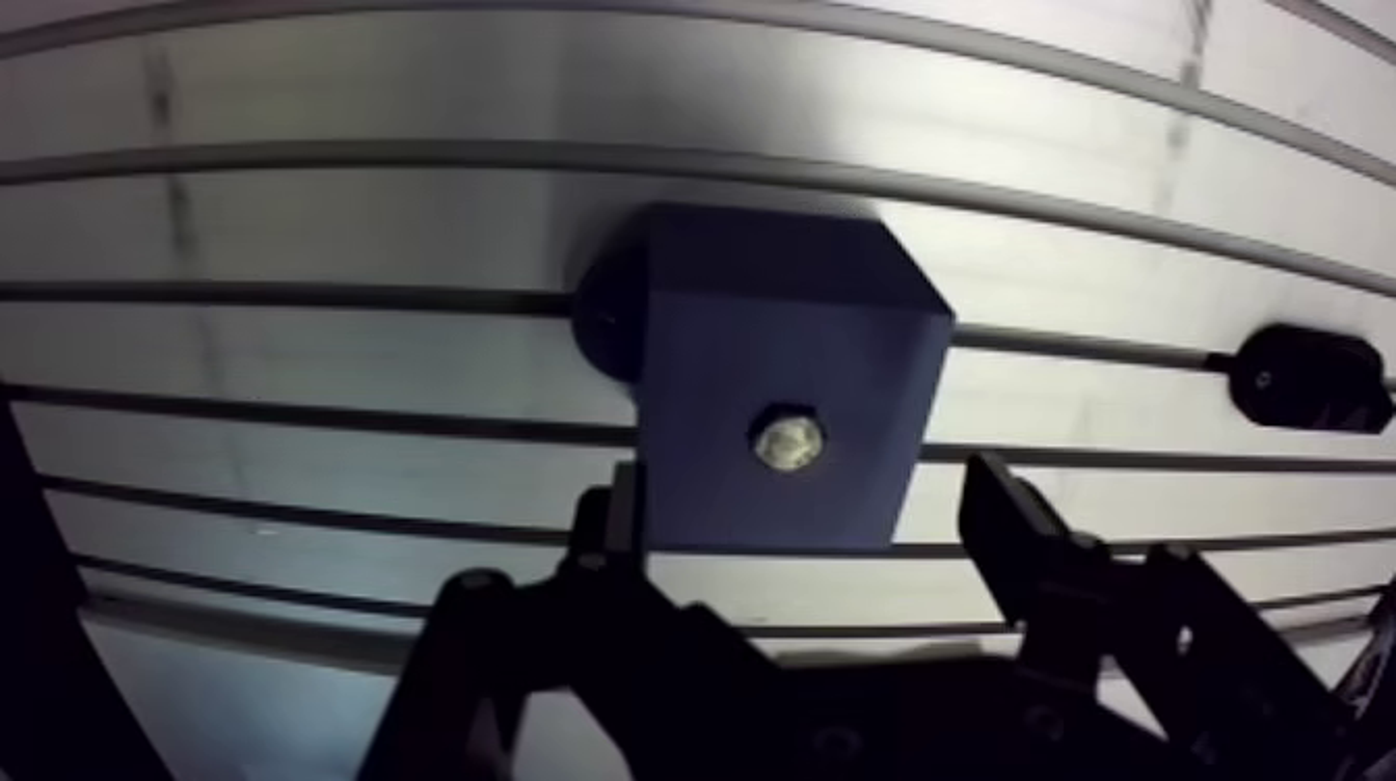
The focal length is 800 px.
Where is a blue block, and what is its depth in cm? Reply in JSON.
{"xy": [780, 354], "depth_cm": 18.9}
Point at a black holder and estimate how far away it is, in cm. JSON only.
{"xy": [1307, 379], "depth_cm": 25.5}
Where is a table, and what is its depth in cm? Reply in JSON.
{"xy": [312, 227], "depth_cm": 23.9}
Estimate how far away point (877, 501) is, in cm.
21.3
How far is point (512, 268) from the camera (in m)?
0.25
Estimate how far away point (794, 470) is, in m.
0.21
